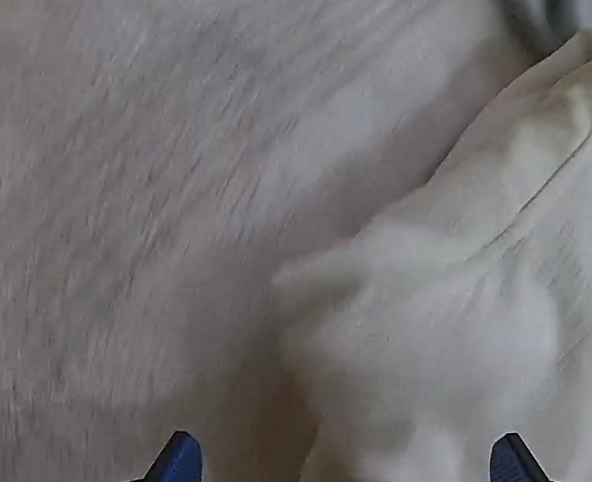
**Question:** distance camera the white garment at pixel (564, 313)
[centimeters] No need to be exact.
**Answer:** approx. 15 cm

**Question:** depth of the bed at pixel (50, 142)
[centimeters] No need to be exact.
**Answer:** approx. 13 cm

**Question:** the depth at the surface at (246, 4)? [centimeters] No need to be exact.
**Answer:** approx. 16 cm

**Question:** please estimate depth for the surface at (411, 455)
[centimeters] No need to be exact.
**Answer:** approx. 13 cm

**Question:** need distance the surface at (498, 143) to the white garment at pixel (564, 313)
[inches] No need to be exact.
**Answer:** approx. 3 in

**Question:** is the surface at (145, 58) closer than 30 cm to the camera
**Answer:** yep

